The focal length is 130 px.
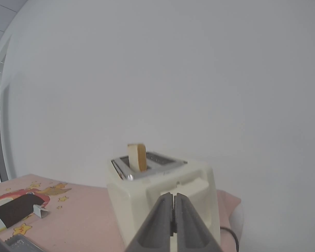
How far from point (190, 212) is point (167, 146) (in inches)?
13.60

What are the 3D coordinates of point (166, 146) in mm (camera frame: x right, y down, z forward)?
(28, 63, 413)

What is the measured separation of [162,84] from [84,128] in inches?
14.16

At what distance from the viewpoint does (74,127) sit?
0.543 metres

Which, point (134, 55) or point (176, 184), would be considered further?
point (134, 55)

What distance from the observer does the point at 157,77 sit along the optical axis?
420 millimetres

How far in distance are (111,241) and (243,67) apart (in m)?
0.552

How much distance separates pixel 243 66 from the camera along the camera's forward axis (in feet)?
1.078

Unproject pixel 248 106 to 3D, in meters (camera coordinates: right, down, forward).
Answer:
(0.258, -0.058, 0.328)

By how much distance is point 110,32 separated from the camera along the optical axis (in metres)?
0.471

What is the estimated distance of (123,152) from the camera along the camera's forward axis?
0.464 metres

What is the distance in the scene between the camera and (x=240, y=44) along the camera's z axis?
327 millimetres

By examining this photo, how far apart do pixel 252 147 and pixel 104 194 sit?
0.519 metres

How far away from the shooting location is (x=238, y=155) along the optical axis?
13.46 inches

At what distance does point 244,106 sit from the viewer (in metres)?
0.332

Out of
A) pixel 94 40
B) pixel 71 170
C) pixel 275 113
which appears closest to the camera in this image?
pixel 275 113

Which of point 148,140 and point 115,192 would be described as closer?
point 115,192

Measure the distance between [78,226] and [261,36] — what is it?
0.754 metres

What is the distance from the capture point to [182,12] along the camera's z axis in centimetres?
37.8

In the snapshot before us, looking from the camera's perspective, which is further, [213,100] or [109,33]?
[109,33]

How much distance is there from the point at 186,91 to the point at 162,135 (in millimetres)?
155

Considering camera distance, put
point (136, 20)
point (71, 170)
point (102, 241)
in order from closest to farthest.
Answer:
point (102, 241) < point (136, 20) < point (71, 170)

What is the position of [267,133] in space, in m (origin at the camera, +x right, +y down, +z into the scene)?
(0.314, 0.023, 0.308)
